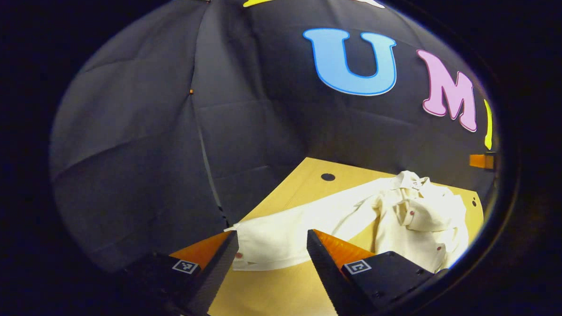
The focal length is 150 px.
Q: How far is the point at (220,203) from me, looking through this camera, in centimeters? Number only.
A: 69.2
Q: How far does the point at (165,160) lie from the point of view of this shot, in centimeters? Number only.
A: 45.2
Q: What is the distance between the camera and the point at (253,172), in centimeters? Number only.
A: 75.7
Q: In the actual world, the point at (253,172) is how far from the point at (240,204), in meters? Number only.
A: 0.221
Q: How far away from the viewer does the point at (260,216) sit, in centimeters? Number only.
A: 38.0
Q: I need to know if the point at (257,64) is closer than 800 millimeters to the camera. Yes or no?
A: Yes
